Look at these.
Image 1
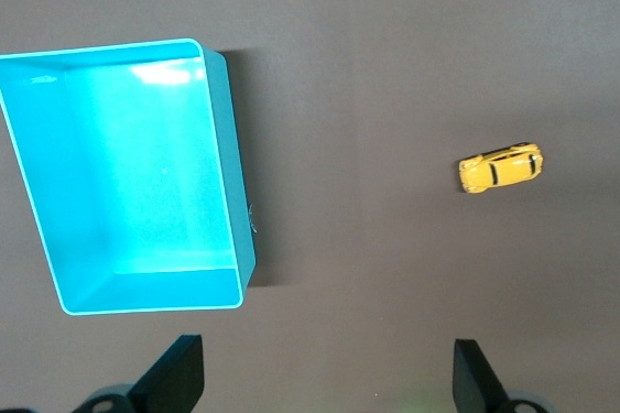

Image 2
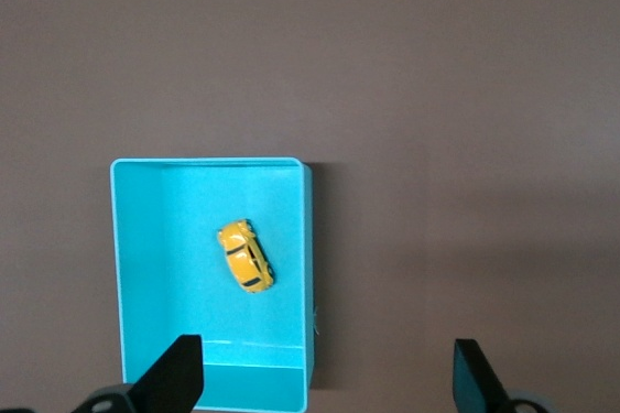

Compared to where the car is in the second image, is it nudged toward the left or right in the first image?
right
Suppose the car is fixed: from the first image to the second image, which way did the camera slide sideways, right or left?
right
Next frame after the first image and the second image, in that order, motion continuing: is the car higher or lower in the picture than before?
lower
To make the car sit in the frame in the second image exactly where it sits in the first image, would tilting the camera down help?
yes
